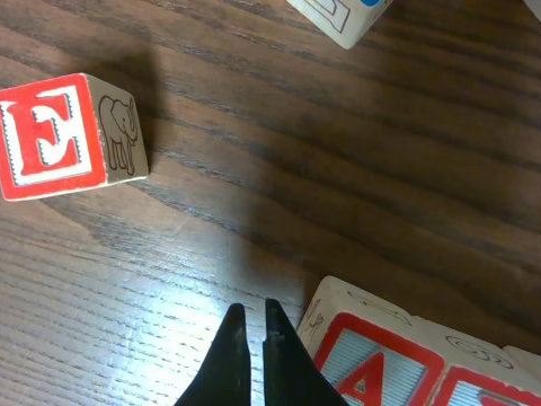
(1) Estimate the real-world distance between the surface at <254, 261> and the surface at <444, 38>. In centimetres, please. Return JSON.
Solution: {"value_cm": 9.0}
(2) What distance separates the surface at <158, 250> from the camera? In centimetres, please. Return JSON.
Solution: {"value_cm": 12.2}
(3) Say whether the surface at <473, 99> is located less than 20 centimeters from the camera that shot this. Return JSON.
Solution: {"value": true}
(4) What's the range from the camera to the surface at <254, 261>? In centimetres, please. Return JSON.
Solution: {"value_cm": 12.1}
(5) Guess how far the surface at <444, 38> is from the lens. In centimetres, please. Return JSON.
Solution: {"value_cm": 11.3}
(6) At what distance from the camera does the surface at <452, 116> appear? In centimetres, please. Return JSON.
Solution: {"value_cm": 11.5}
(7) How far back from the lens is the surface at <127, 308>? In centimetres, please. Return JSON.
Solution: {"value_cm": 12.5}
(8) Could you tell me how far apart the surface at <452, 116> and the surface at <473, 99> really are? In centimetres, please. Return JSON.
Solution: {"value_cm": 0.8}
